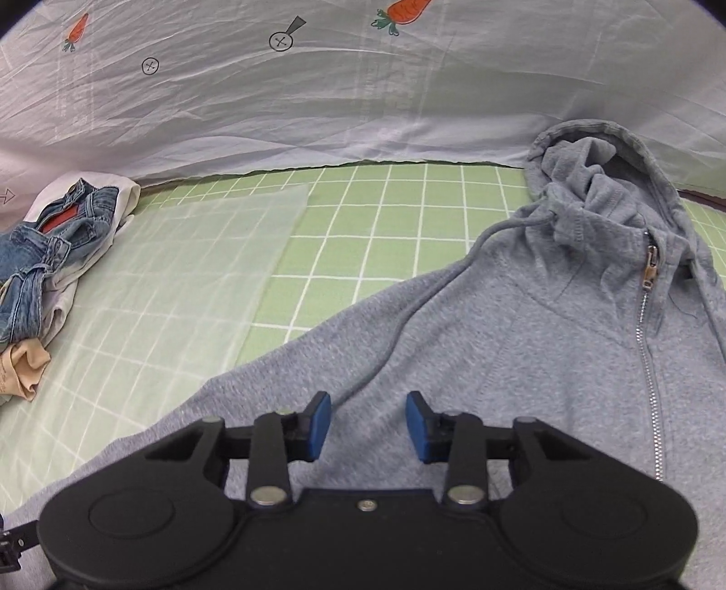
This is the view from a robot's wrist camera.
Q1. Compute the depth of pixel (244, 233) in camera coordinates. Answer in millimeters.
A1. 300 mm.

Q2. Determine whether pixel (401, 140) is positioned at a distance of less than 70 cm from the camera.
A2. Yep.

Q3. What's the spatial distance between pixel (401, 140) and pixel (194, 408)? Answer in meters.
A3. 0.336 m.

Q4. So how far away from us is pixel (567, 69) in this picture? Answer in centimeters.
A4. 23.5 cm.

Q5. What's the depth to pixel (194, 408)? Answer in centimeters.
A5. 18.2 cm.

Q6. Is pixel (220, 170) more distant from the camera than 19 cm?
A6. Yep.

